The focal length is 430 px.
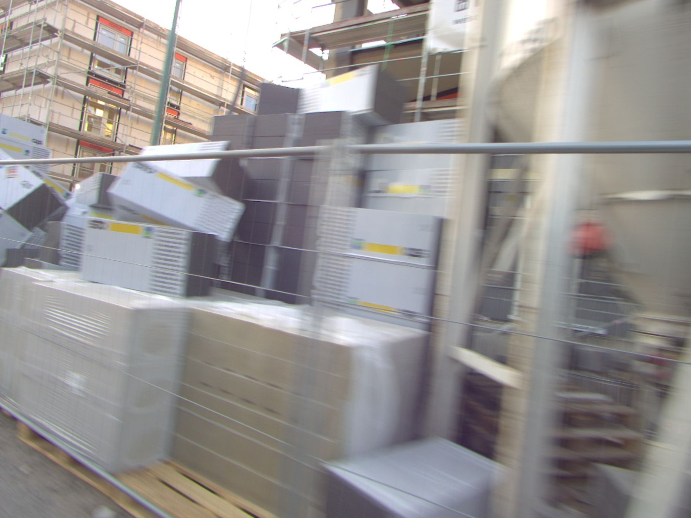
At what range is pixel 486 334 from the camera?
7717 millimetres

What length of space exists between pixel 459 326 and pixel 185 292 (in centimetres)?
205

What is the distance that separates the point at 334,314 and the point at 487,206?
59.9 inches

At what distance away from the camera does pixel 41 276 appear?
3.39 meters

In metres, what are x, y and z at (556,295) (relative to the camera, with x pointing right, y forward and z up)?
(1.01, 2.05, -0.17)

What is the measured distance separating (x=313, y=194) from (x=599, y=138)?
2.90 meters

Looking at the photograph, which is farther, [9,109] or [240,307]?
[9,109]

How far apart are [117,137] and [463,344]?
22.5 meters

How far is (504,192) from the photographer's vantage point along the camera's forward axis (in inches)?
337

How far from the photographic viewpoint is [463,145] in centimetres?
135

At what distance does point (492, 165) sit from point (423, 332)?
1.44 m

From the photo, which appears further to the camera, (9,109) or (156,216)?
(9,109)

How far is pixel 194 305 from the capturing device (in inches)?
116

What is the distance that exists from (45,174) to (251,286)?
5432 mm

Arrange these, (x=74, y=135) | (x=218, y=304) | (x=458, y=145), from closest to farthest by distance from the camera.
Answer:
(x=458, y=145) < (x=218, y=304) < (x=74, y=135)

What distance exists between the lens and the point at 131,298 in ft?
10.1

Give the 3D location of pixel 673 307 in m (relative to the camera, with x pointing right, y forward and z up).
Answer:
(2.01, 2.65, -0.29)

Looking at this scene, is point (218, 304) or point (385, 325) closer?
point (218, 304)

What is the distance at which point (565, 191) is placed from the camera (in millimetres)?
2068

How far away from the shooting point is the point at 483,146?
1349 millimetres

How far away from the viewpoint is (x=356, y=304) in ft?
11.7

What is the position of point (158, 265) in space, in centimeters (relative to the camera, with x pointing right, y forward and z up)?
(-140, 317, -5)

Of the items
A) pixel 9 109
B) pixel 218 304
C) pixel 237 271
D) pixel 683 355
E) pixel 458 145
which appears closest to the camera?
pixel 458 145
